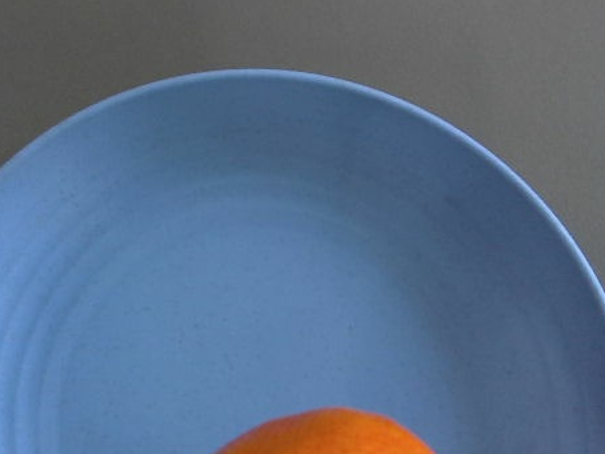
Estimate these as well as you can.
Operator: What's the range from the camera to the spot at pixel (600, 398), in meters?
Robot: 0.19 m
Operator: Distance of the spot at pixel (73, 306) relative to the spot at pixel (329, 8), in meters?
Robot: 0.14 m
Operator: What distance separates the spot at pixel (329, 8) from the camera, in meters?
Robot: 0.22 m
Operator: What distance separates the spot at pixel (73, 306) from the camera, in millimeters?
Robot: 209 mm
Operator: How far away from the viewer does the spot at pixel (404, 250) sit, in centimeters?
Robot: 21 cm
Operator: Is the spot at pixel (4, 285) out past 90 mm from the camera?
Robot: Yes
